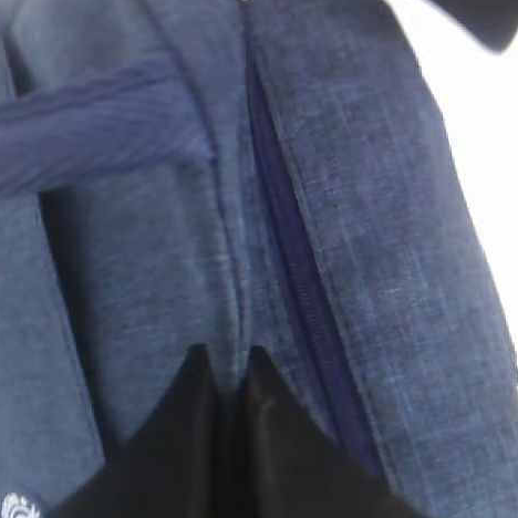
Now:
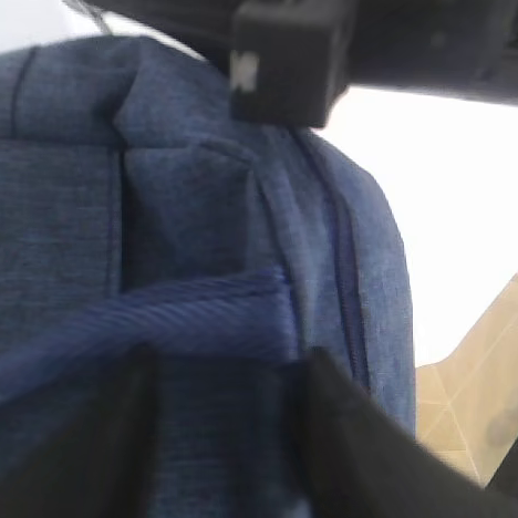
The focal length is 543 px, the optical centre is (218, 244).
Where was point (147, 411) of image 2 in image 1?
on the gripper
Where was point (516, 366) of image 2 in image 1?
out of view
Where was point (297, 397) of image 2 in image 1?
on the gripper
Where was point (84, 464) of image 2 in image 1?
on the gripper
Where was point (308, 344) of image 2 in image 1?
moved
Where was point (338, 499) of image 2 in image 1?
on the gripper
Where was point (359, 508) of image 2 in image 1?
on the gripper
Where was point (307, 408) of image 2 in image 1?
on the gripper
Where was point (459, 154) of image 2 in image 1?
[495, 165]
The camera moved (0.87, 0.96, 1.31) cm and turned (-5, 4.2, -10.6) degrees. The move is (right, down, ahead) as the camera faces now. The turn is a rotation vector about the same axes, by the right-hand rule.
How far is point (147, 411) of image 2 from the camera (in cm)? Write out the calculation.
In image 1: it moves with the camera, so can't triangulate
Depth by eye ≈ 10.2 cm
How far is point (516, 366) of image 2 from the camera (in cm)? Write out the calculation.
In image 1: out of view, so can't triangulate
Depth by eye ≈ 202.7 cm
